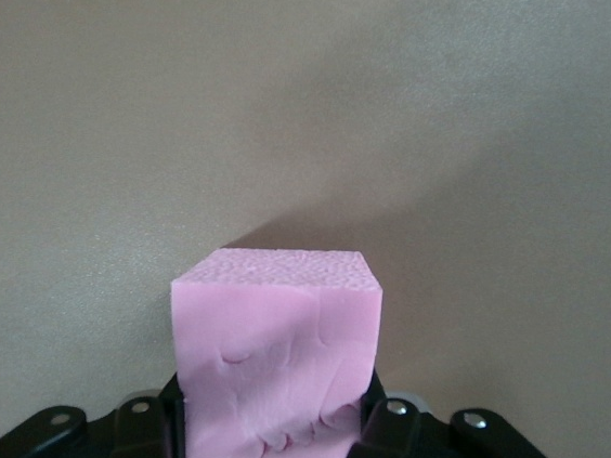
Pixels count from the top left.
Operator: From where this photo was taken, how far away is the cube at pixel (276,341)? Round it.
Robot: 12 centimeters
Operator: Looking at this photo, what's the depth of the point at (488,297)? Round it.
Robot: 18 centimeters
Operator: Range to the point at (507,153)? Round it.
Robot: 17 centimeters
